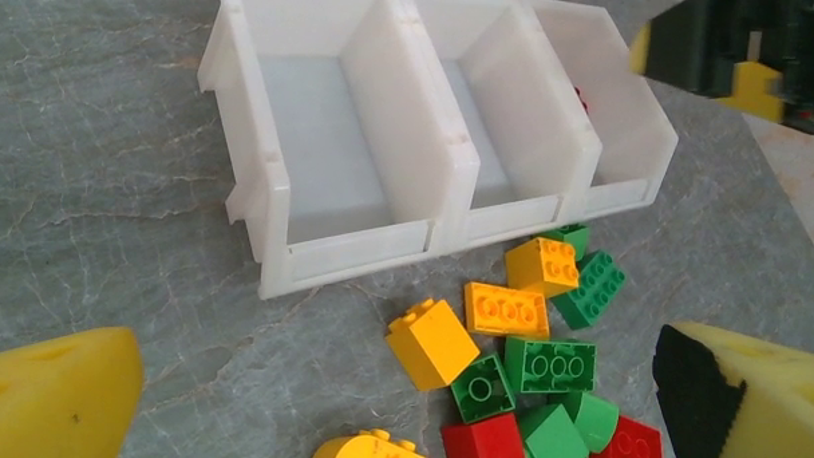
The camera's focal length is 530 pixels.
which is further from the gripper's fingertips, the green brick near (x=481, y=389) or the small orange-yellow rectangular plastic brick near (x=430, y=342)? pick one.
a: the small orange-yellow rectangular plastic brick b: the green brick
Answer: b
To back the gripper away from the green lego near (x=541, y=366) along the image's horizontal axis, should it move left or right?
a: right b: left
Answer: b
